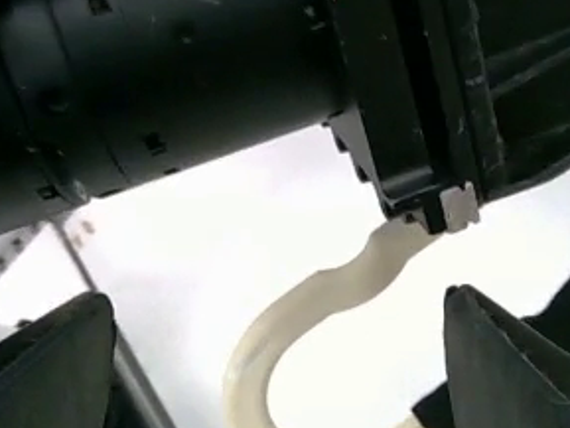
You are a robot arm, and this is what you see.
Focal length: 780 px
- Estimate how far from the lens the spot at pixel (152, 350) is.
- ~684 mm.
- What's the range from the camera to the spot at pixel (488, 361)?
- ~113 mm.
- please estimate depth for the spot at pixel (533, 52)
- ~161 mm.
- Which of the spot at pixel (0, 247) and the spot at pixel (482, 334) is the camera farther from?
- The spot at pixel (0, 247).
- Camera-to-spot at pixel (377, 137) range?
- ~141 mm.
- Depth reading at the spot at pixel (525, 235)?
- ~519 mm.
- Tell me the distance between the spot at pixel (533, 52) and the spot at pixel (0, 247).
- ~867 mm.
